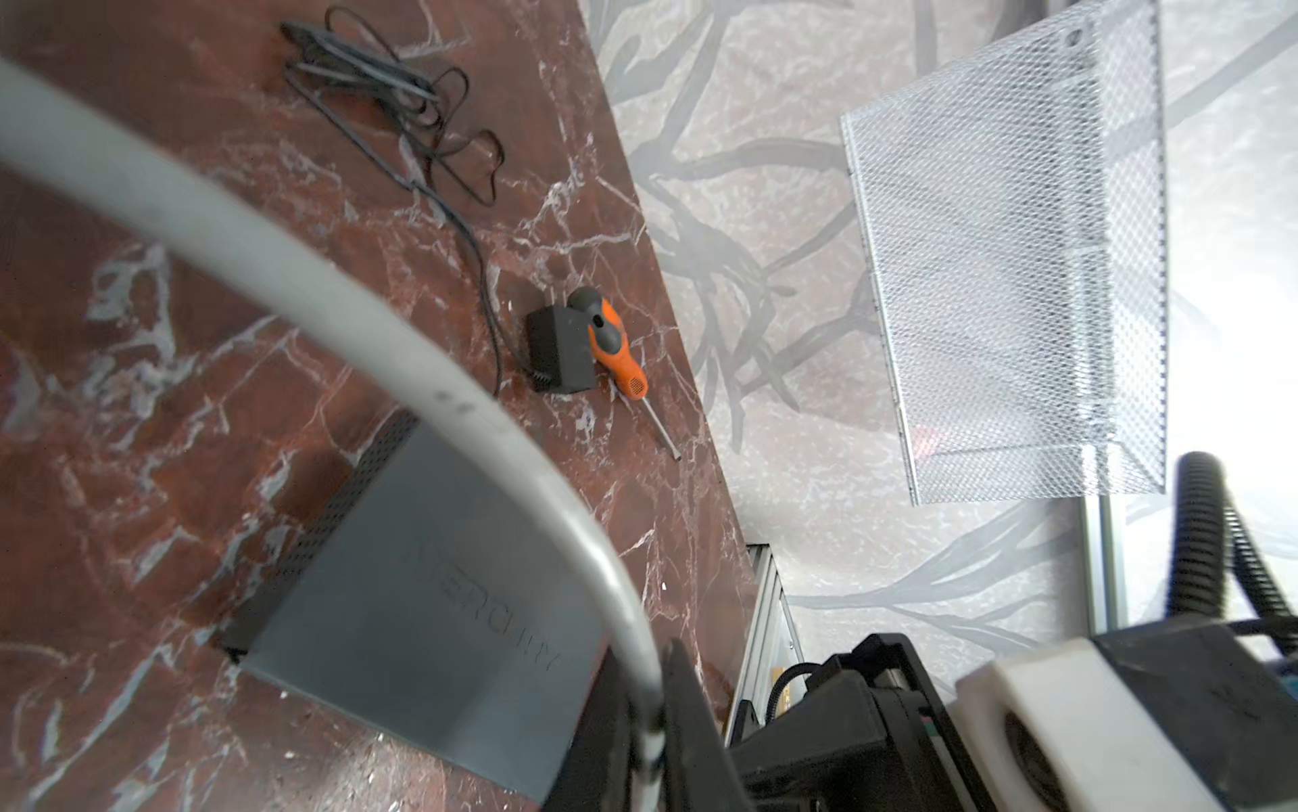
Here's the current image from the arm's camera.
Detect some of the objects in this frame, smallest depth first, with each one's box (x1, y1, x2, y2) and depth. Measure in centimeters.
1. gray metal box: [221, 413, 606, 800]; 17.9 cm
2. black cable: [281, 5, 550, 397]; 24.0 cm
3. black power adapter: [525, 305, 596, 394]; 28.2 cm
4. orange screwdriver: [567, 286, 681, 461]; 33.3 cm
5. white mesh basket: [842, 0, 1167, 504]; 41.0 cm

